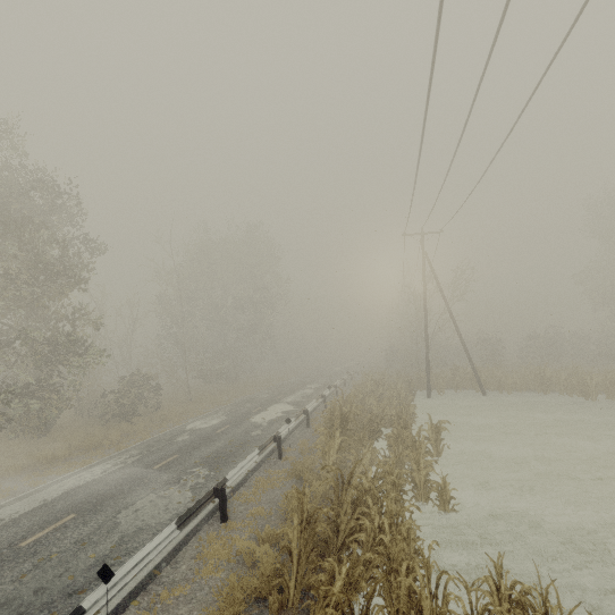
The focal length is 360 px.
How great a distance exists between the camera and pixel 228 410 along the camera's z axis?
25.0m

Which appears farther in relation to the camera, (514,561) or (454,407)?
(454,407)

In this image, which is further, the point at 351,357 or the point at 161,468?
the point at 351,357

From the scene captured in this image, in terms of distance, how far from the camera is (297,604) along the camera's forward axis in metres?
6.32

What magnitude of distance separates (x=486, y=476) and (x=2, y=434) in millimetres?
27888

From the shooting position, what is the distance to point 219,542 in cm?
822

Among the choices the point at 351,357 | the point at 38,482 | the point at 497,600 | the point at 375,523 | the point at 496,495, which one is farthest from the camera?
the point at 351,357

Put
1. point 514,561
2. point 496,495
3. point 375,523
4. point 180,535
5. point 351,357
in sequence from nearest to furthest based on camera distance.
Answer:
point 375,523 < point 514,561 < point 180,535 < point 496,495 < point 351,357

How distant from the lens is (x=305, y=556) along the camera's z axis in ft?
20.9

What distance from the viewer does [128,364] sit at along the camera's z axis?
33731 millimetres

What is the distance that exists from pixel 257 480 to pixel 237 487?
69 cm

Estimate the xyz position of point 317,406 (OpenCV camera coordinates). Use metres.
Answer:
(0.64, 6.80, 24.49)

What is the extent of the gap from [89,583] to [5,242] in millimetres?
13412

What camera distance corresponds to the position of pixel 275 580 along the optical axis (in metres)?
6.10

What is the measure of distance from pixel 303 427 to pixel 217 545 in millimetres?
11369

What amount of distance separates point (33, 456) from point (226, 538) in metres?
13.5

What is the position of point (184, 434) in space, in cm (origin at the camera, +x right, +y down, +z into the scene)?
(-643, 665, 1883)

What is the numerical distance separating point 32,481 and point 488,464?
1734 centimetres

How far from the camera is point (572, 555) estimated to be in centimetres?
794

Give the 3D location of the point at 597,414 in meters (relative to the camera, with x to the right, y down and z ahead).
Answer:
(15.05, 5.62, 18.72)

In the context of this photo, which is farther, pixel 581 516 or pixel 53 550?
pixel 581 516

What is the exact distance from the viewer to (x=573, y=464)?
1299 cm
